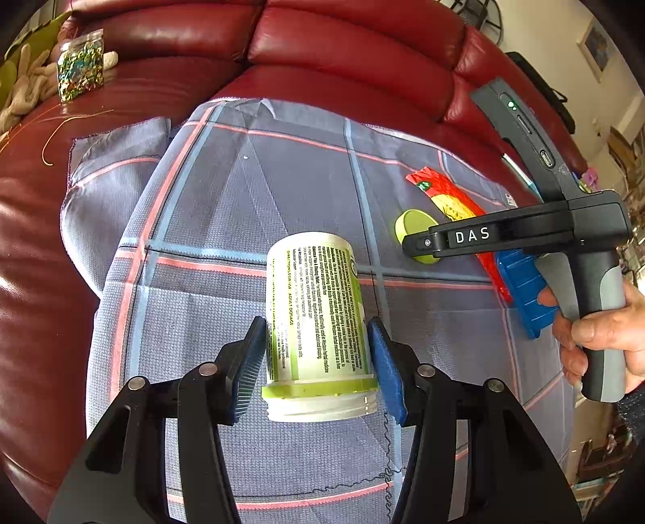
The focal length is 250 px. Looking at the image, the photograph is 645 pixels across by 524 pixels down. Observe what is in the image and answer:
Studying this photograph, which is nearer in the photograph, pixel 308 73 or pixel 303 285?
pixel 303 285

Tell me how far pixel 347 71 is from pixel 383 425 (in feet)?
2.717

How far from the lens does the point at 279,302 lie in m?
0.110

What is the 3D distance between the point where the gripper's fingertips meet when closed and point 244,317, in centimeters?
4.3

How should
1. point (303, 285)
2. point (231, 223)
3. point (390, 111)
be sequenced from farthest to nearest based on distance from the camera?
point (390, 111) → point (231, 223) → point (303, 285)

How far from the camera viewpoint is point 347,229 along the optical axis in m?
0.200

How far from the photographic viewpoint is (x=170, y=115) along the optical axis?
27.4 cm

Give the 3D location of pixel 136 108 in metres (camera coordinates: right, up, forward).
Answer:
(-0.280, 0.241, 0.255)

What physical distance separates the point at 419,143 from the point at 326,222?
0.248 metres

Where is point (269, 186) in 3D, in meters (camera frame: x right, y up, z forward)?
(-0.038, 0.063, 0.200)

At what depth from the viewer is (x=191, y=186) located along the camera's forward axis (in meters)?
0.175

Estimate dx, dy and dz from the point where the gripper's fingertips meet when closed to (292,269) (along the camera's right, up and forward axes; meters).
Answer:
(-0.010, 0.031, -0.016)

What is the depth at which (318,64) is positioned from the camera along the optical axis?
0.567 metres

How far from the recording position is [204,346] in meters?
0.125

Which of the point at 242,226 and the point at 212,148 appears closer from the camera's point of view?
the point at 242,226

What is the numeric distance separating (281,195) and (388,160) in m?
0.160

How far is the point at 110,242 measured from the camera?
155mm

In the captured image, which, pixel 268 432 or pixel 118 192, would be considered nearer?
pixel 268 432

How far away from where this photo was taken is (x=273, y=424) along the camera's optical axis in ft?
0.375

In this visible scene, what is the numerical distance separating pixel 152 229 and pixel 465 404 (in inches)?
7.86

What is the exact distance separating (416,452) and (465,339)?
0.171 meters

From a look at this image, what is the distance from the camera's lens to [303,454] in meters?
0.109

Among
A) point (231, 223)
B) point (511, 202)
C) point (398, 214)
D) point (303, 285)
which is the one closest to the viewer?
point (303, 285)

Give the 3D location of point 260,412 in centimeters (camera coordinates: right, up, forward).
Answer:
(-3.0, -8.3, 11.6)

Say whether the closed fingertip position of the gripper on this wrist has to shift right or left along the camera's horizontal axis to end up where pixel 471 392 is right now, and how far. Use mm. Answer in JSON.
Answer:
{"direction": "right", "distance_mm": 56}

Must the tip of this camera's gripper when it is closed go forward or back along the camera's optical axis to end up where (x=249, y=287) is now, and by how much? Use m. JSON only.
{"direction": "forward", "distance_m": 0.021}
